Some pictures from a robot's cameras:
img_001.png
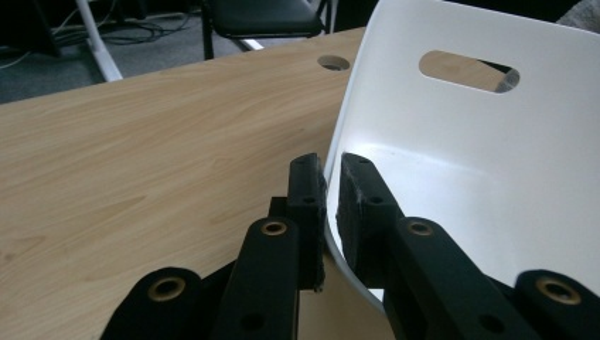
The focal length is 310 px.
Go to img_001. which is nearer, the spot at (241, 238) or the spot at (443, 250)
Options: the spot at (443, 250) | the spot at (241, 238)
the spot at (443, 250)
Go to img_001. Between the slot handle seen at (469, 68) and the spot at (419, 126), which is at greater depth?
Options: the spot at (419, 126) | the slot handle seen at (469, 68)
the slot handle seen at (469, 68)
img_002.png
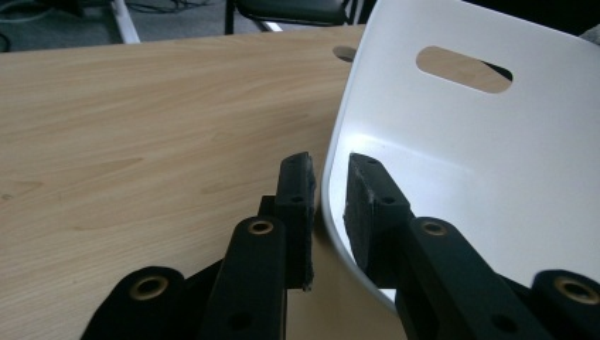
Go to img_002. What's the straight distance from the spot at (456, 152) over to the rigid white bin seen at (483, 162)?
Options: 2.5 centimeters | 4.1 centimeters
2.5 centimeters
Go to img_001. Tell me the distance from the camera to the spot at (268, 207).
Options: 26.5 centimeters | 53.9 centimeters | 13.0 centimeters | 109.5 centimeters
26.5 centimeters
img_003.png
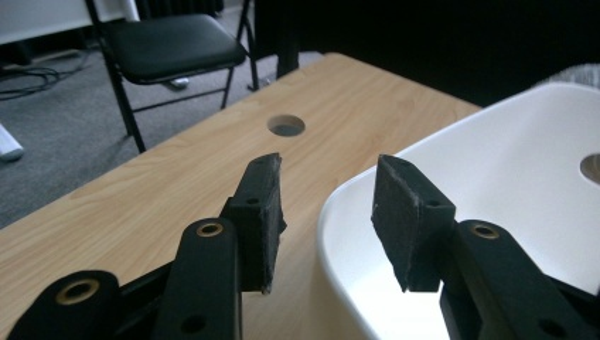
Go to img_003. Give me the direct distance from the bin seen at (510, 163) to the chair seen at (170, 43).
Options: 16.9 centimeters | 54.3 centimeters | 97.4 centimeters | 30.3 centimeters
97.4 centimeters
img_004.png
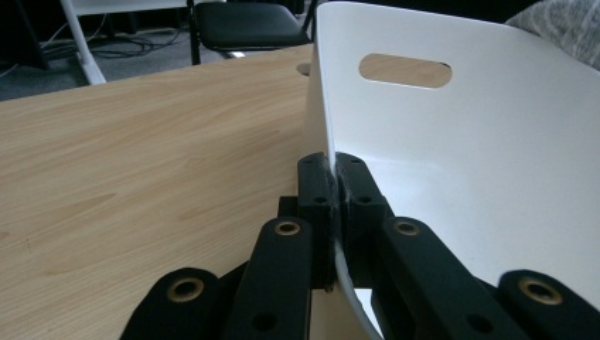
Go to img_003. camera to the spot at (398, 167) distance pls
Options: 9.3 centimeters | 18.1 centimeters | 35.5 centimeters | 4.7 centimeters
9.3 centimeters
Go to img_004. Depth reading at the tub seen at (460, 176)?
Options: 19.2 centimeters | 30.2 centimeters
30.2 centimeters
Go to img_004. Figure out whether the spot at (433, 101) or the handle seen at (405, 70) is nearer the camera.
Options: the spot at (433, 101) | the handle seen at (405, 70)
the spot at (433, 101)
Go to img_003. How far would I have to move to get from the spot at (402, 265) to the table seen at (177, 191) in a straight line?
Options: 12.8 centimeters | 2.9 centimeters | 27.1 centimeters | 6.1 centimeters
27.1 centimeters
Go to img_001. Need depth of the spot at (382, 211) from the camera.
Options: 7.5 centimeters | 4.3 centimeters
7.5 centimeters
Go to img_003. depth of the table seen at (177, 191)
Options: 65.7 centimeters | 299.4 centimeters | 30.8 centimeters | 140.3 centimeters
30.8 centimeters
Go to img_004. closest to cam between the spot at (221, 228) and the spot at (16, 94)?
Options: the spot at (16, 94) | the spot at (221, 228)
the spot at (221, 228)
